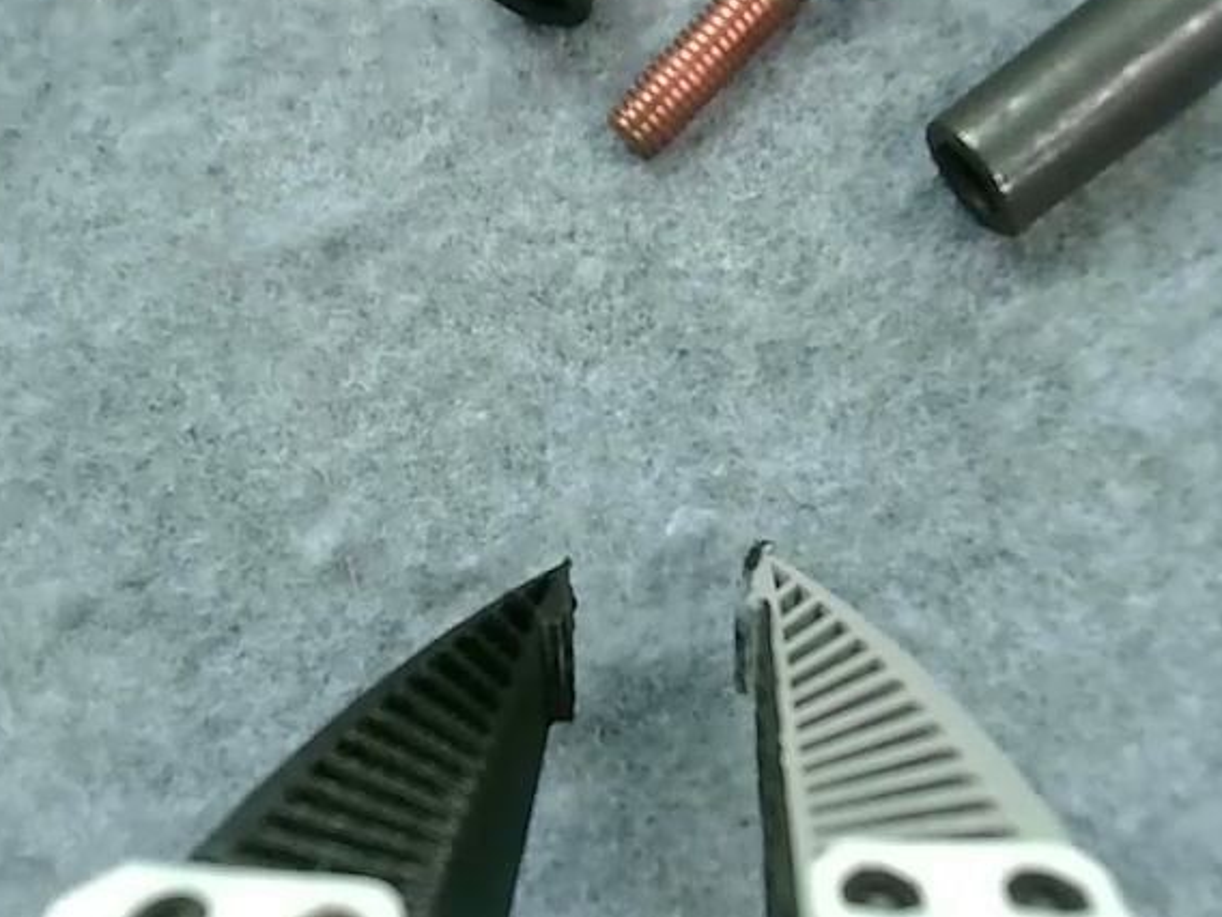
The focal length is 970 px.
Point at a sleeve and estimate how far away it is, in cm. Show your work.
Pixel: (1091, 82)
Opposite edges: (1053, 27), (1141, 141)
Size in pixels = sqrt((1141 - 1053)**2 + (141 - 27)**2) = 144 px
Real size ~ 1.7 cm
Distance = focal length * real size / size in pixels = 970 * 1.7 / 144 = 11.5 cm
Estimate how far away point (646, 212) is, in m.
0.141
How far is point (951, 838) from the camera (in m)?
0.082
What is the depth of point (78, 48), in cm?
16.8
